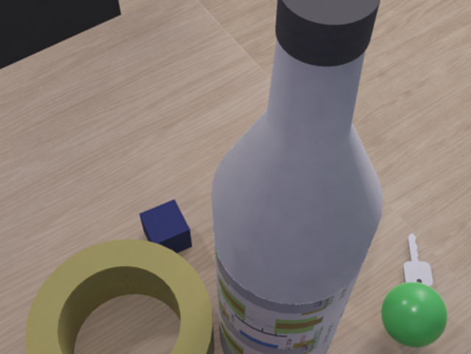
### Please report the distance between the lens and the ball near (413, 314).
approx. 40.2 cm

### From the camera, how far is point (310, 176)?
approx. 23.4 cm

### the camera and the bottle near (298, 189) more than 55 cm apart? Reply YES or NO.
NO

